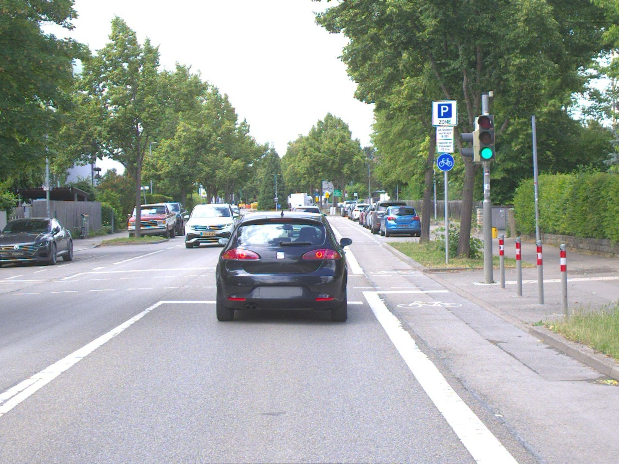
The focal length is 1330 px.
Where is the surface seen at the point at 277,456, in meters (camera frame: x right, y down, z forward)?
(-0.20, 1.37, 8.15)

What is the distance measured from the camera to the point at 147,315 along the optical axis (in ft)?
61.7

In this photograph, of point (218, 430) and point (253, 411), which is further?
point (253, 411)

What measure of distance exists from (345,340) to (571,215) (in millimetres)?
24883

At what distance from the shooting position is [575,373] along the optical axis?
12.2m

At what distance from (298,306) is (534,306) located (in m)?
4.85

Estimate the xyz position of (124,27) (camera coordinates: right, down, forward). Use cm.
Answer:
(-866, -953, 6204)

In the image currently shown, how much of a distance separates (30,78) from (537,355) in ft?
114

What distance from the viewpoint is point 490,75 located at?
33.4 meters

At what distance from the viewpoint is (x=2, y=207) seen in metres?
49.8

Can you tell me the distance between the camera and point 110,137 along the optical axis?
60225mm

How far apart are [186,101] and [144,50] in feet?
10.1

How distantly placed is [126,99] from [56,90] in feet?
58.2

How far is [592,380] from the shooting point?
11.7 meters

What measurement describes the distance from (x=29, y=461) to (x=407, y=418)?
2919mm

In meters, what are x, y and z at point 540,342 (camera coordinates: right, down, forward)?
(2.60, 1.23, 14.94)

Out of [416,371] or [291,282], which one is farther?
[291,282]

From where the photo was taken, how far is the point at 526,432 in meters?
9.15

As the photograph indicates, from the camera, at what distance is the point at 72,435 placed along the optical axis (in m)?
8.88

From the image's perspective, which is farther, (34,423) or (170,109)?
(170,109)

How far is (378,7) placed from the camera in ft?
108

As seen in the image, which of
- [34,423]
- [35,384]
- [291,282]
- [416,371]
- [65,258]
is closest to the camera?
[34,423]

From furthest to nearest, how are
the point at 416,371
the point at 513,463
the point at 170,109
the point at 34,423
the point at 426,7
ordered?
1. the point at 170,109
2. the point at 426,7
3. the point at 416,371
4. the point at 34,423
5. the point at 513,463
